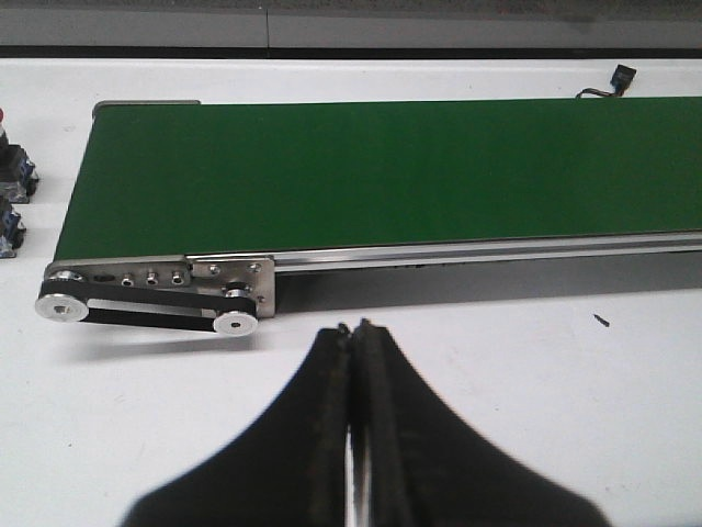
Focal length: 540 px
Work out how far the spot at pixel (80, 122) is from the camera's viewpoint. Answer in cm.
About 50.1 cm.

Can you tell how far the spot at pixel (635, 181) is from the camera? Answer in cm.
About 39.6 cm.

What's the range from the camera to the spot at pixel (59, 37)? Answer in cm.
About 55.7 cm.

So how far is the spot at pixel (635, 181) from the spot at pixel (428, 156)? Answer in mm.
About 152 mm.

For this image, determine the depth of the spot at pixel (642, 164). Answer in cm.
About 40.9 cm.

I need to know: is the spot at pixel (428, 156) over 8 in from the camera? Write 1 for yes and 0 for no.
1

